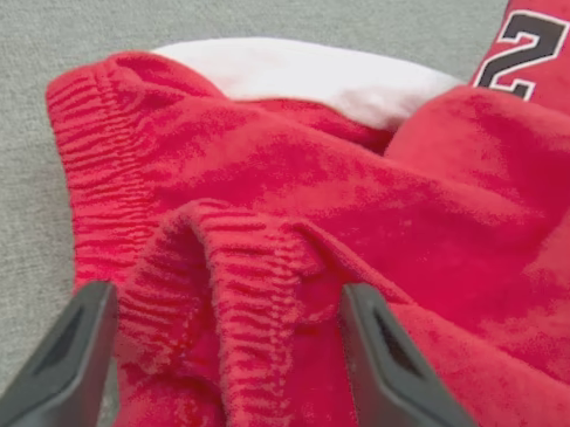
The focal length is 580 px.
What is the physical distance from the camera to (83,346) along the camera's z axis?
0.083 meters

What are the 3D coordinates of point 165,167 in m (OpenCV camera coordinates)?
(-0.028, -0.011, 0.136)

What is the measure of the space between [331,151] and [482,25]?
20.3 centimetres

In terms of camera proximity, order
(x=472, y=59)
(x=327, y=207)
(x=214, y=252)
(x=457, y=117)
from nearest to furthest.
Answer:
(x=214, y=252) → (x=327, y=207) → (x=457, y=117) → (x=472, y=59)

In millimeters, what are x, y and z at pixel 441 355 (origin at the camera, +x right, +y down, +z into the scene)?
(29, 26, 108)

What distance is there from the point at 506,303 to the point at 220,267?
6.1 centimetres

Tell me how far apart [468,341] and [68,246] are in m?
0.101

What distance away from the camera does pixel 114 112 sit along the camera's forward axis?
0.456ft

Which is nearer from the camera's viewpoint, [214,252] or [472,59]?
[214,252]

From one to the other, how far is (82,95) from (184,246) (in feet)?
0.173

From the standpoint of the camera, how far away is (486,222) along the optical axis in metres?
0.132

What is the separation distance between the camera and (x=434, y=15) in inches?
11.83

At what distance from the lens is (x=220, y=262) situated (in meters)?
0.107

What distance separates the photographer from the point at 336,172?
0.443 feet

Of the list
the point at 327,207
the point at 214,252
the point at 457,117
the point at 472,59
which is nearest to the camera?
the point at 214,252

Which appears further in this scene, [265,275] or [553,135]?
[553,135]

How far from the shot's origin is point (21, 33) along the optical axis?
0.215 metres

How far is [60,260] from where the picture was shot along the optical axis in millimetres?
144

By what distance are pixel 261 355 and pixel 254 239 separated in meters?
0.022

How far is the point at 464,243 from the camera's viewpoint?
132mm

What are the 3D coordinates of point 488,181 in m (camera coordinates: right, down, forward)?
(0.048, -0.007, 0.144)
